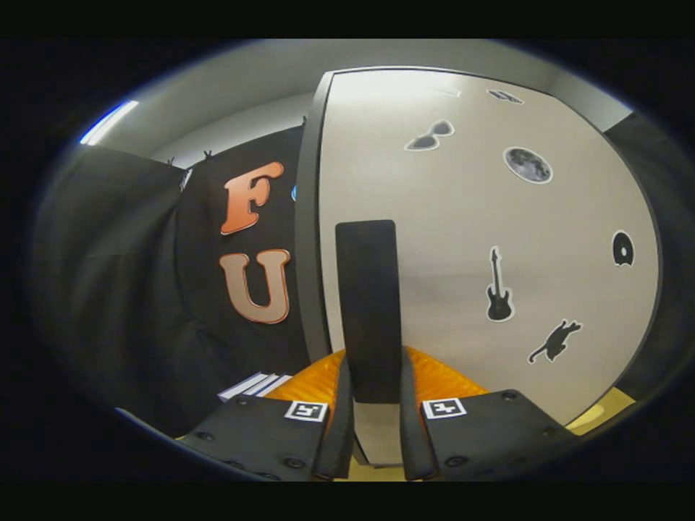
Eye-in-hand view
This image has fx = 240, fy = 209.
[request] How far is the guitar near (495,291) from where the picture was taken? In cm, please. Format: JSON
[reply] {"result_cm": 15}
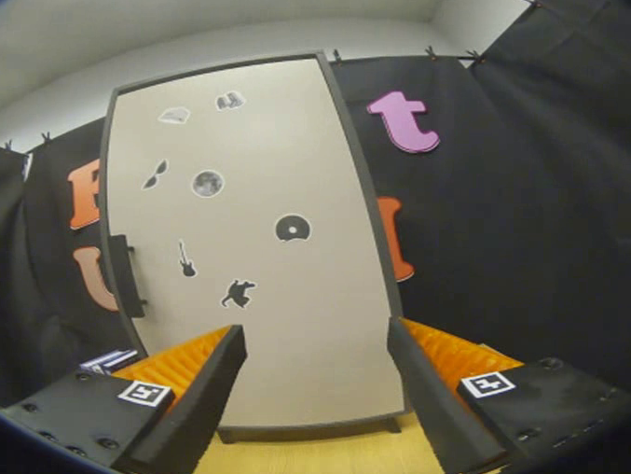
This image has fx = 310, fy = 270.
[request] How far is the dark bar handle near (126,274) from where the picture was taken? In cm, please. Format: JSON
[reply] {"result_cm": 40}
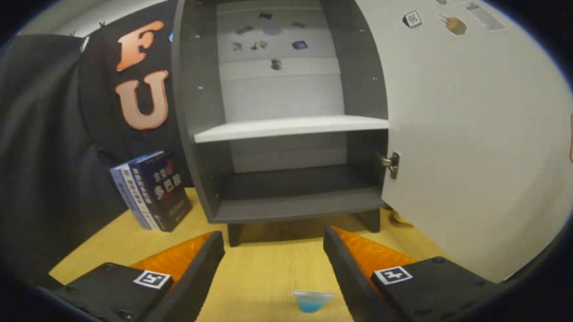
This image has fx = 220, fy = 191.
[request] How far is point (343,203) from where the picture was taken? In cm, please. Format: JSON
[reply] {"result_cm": 49}
